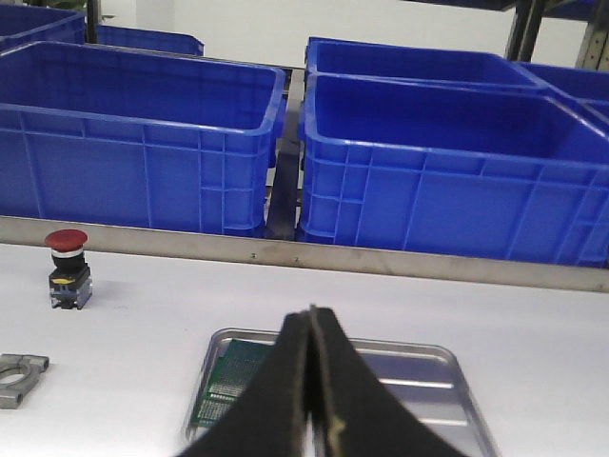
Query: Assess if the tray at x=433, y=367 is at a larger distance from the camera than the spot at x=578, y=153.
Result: no
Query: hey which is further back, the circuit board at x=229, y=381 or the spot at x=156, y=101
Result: the spot at x=156, y=101
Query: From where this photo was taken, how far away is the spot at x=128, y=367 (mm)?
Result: 420 mm
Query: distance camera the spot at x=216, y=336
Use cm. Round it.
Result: 46 cm
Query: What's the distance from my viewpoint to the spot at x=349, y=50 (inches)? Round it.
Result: 43 in
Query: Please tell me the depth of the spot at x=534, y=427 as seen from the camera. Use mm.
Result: 399 mm
